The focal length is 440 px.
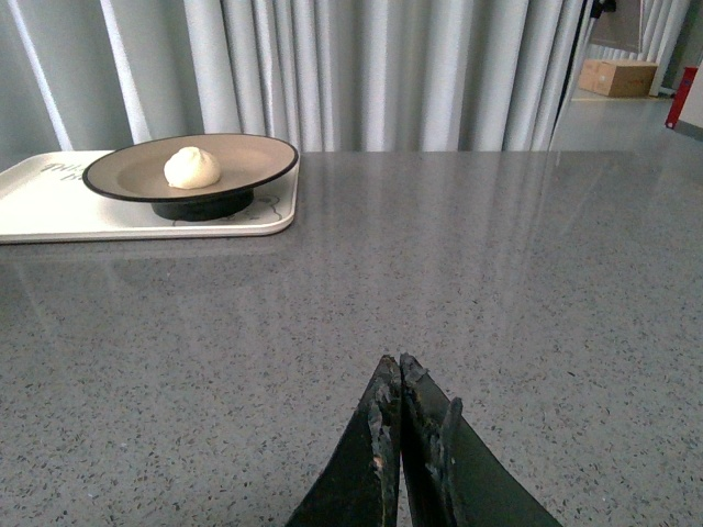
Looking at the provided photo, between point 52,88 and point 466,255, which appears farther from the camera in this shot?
point 52,88

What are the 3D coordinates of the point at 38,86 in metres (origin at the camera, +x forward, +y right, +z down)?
(0.655, -0.473, -0.277)

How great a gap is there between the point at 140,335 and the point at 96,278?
0.106 meters

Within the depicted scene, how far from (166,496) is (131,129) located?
2.054ft

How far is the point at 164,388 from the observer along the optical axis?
27.1 cm

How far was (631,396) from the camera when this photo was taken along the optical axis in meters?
0.265

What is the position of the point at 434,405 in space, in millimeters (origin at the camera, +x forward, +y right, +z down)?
(79, 15, 25)

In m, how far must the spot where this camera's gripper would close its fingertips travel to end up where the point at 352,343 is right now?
0.210

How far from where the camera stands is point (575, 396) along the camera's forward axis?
0.872 feet

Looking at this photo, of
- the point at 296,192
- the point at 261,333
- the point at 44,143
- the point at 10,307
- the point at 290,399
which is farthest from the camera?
the point at 44,143

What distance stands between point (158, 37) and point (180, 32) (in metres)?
0.032

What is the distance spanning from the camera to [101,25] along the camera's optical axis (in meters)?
0.626

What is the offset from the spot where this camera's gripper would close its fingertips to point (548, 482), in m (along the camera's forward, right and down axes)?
(0.117, 0.091, 0.085)

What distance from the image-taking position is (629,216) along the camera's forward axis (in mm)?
493

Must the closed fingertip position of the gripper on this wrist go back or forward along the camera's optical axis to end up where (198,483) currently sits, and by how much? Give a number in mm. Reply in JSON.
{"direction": "forward", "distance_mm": 117}

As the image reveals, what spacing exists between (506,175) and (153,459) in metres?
0.556

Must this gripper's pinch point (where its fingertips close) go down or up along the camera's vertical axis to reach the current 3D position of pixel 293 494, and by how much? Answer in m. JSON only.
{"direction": "down", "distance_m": 0.088}

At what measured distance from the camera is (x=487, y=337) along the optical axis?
1.028 ft

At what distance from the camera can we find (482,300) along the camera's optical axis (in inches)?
13.93

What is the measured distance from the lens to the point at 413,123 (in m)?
0.720

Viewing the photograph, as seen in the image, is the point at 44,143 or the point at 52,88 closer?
the point at 52,88

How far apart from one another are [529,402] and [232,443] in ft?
0.572

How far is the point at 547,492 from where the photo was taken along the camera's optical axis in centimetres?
21.3

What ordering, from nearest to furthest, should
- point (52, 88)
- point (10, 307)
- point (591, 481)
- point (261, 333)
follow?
point (591, 481)
point (261, 333)
point (10, 307)
point (52, 88)

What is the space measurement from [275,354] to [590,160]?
60.0 cm

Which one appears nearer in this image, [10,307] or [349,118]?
[10,307]

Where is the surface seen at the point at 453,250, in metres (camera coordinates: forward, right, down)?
(0.424, 0.098, -0.017)
